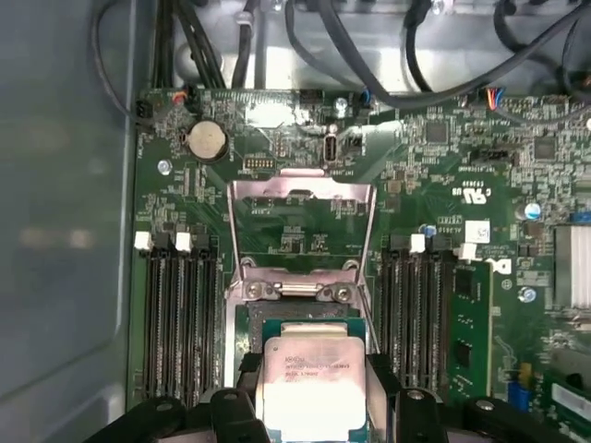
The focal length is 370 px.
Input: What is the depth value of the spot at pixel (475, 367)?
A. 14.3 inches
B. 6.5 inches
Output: B
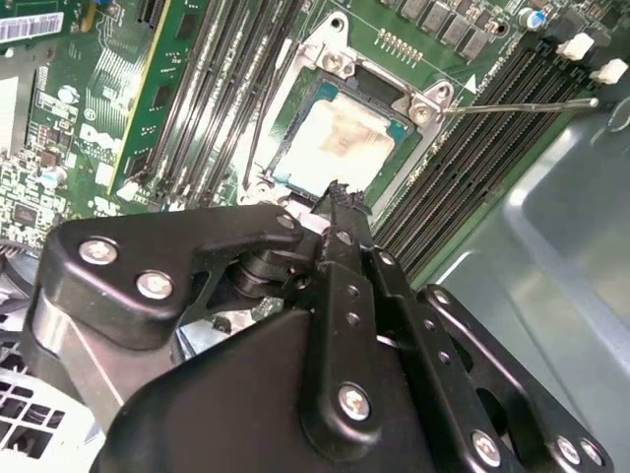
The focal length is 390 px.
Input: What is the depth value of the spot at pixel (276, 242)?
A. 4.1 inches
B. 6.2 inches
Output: A
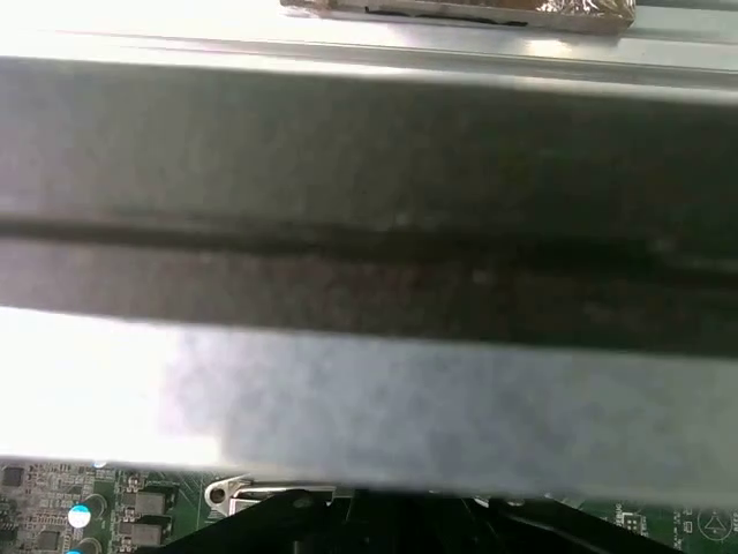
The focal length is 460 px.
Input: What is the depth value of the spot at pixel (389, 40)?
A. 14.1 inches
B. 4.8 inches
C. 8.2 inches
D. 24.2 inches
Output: C
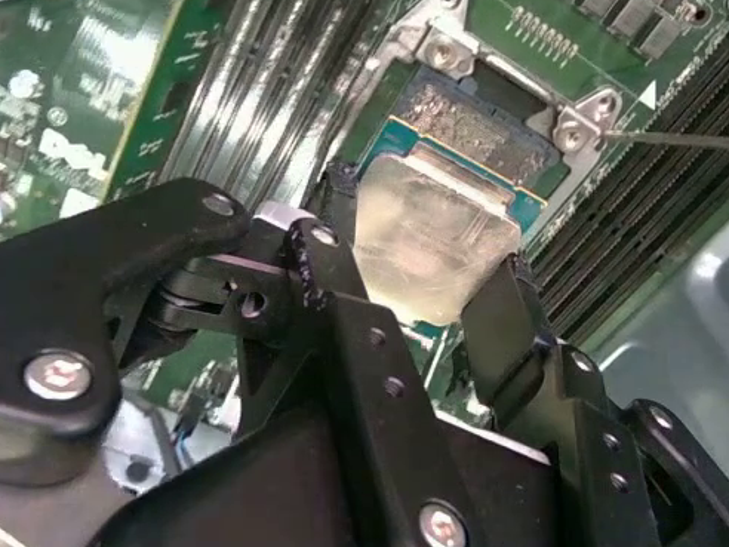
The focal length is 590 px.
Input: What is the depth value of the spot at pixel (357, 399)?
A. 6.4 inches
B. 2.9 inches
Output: B
